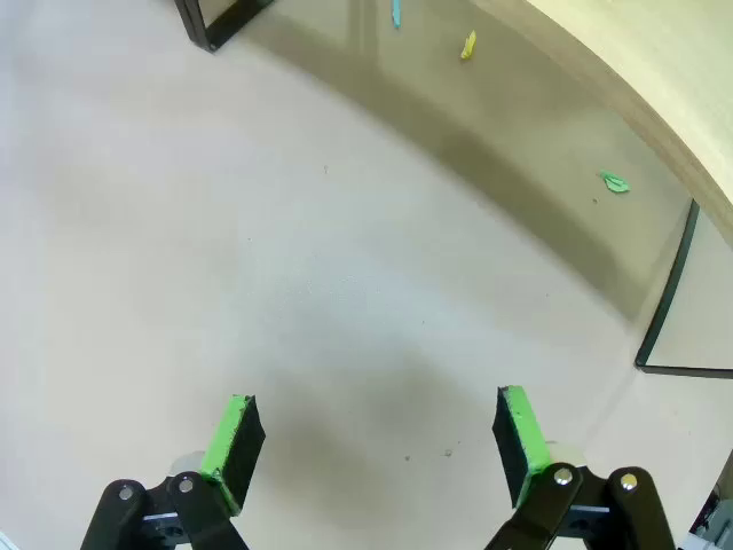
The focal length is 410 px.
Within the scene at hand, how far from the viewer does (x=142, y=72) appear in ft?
0.802

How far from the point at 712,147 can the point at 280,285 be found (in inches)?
8.92

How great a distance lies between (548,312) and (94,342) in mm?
298

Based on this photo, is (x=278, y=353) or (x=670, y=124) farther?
(x=278, y=353)

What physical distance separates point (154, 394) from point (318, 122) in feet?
0.663

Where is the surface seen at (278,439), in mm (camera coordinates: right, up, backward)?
(-52, -94, -232)

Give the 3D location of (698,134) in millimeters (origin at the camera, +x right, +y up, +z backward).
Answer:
(113, 50, -102)

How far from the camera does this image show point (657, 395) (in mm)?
262

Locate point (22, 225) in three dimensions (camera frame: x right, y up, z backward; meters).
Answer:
(-0.250, 0.042, -0.225)

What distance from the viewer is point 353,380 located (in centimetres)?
24.1

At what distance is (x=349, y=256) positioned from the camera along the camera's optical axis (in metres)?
0.248

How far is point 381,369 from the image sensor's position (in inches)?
9.56

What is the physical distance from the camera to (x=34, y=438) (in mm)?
211

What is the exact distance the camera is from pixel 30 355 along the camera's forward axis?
217mm

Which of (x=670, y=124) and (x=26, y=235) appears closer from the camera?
(x=670, y=124)

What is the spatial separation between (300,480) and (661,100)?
0.261 m

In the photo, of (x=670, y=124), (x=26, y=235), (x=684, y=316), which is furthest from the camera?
(x=684, y=316)

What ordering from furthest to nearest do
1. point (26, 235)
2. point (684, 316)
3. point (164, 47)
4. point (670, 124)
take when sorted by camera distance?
1. point (684, 316)
2. point (164, 47)
3. point (26, 235)
4. point (670, 124)

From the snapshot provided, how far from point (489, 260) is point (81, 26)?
14.96 inches

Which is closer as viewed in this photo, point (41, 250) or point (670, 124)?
point (670, 124)

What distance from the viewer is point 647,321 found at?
26.7 centimetres

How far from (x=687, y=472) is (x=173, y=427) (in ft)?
1.359

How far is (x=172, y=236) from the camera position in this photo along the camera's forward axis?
0.237 metres
